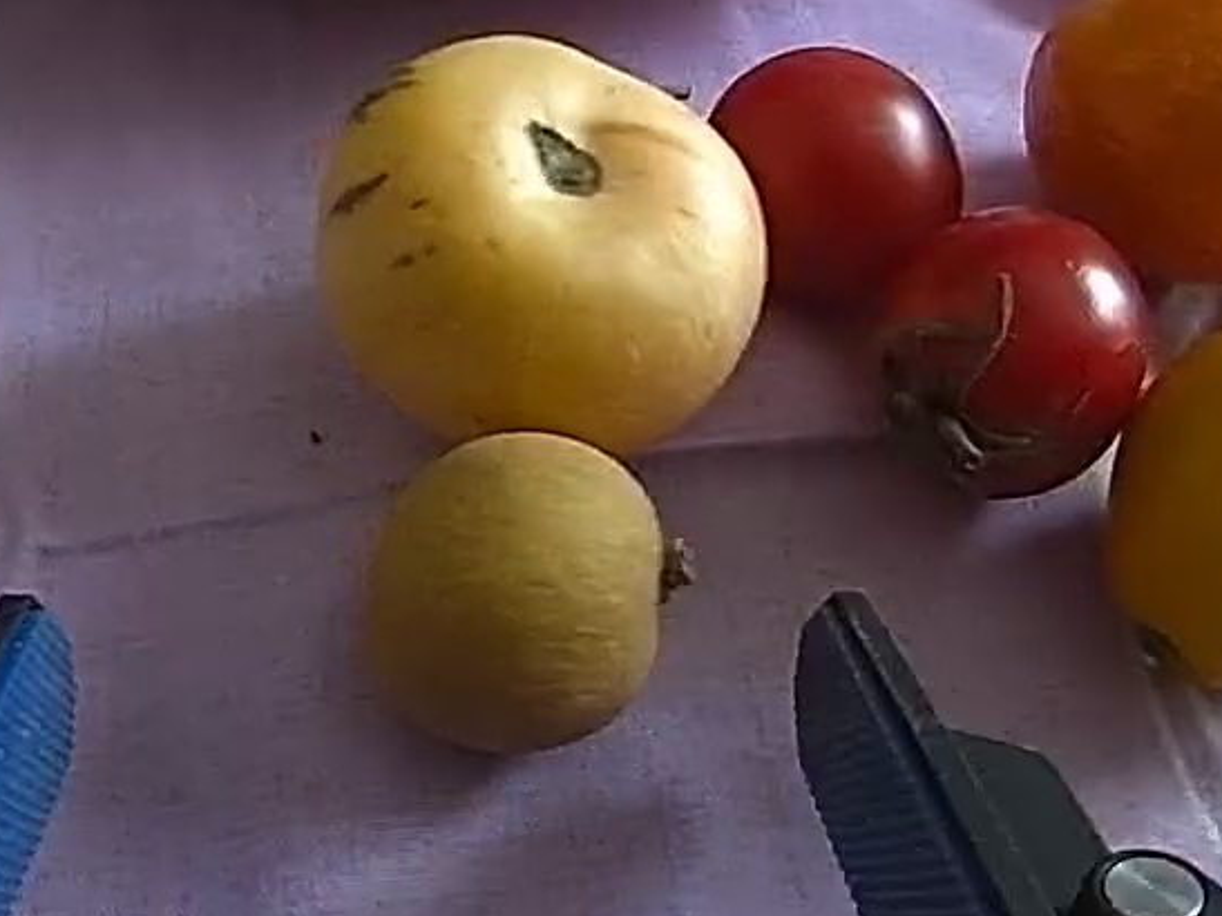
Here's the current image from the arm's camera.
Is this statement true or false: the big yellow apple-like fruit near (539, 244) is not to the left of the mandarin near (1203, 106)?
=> false
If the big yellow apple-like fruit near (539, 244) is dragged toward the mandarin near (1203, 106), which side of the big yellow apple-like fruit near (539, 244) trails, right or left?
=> left
